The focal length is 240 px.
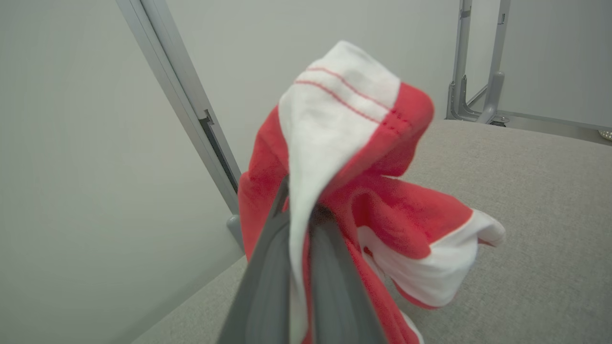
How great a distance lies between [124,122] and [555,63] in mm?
1219

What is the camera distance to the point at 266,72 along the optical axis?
1.669 ft

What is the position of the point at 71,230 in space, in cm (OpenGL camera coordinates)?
(-41.4, -11.7, -39.1)

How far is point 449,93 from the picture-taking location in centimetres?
97.6

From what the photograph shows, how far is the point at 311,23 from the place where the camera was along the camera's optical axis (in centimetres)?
52.7

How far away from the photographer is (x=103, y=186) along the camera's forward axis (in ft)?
1.311

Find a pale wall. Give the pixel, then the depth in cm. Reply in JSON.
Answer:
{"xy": [72, 144], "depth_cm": 35.6}

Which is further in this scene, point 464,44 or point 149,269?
point 464,44

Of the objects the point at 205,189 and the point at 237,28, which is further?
the point at 205,189

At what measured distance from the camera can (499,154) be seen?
36.6 cm

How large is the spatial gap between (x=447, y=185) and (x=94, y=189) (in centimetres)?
57.9

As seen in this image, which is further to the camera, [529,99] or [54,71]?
[529,99]

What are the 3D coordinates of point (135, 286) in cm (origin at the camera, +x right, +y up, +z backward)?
(-37.0, -26.7, -49.0)

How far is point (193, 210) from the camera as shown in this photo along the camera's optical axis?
1.681 feet

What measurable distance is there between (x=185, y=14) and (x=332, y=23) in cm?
32.9

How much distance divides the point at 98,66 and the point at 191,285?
0.509m

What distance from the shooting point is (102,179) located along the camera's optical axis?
15.55 inches

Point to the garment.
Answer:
[382, 215]

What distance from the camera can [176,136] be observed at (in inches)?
17.46
